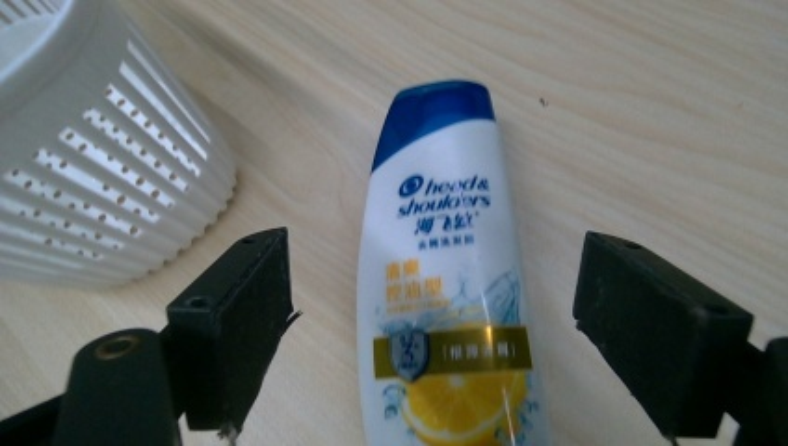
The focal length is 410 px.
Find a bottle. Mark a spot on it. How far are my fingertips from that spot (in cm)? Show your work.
Where the fingertips would meet: pixel (425, 246), depth ≈ 11.2 cm
Bottle: pixel (445, 279), depth ≈ 13.2 cm
Ahead = object depth - fingertip depth = 13.2 - 11.2 = 2.0 cm
Right of the fingertips ≈ 0.8 cm
Down from the fingertips ≈ 1.2 cm
Total distance = √(ahead² + right² + down²) = √(2.0² + 0.8² + 1.2²) = 2.5 cm
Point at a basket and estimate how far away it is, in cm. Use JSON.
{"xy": [88, 147], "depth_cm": 11.7}
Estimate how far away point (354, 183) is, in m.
0.19
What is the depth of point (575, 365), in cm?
15.0
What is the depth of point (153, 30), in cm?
23.9
